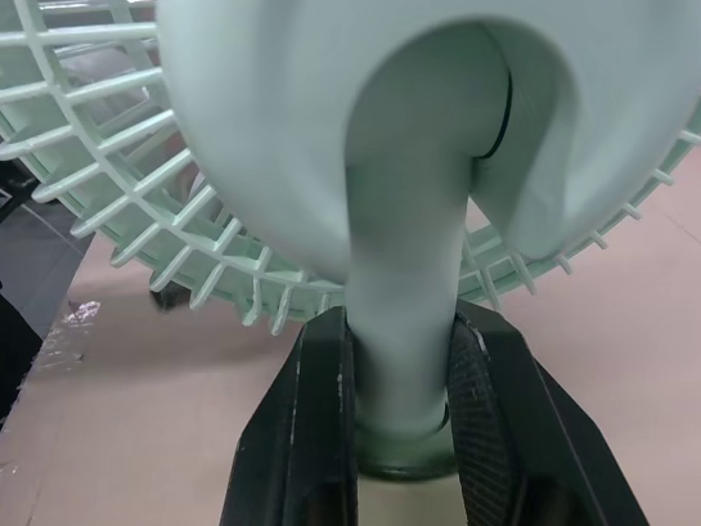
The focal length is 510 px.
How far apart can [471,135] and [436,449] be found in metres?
0.056

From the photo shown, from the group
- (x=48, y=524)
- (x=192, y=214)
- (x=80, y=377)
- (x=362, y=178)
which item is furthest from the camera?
(x=80, y=377)

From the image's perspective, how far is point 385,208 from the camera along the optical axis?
6.4 centimetres

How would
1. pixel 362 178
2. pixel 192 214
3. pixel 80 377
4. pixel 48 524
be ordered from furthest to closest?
pixel 80 377
pixel 48 524
pixel 192 214
pixel 362 178

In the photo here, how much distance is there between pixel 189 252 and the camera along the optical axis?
0.086 metres

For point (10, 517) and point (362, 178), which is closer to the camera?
point (362, 178)

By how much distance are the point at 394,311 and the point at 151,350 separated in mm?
225

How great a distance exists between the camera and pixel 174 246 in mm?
85

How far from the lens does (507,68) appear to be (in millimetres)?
56

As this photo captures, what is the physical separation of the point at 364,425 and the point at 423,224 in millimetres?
42

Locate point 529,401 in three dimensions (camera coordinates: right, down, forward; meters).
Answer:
(0.022, 0.017, 0.063)

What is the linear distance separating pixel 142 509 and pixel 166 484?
12 millimetres

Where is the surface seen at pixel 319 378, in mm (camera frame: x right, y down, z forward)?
(-4, 15, 68)

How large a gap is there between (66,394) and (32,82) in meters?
0.215

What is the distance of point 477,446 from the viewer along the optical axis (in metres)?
0.068

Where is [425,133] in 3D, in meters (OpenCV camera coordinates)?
(0.009, -0.015, 0.059)

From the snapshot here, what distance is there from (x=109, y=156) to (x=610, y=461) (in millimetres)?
82

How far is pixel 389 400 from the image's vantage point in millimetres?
85

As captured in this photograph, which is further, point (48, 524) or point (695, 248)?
point (695, 248)

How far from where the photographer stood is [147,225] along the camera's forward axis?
3.28 inches

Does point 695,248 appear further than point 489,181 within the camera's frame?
Yes

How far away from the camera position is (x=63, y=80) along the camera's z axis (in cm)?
7.4

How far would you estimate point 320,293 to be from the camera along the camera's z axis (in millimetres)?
100
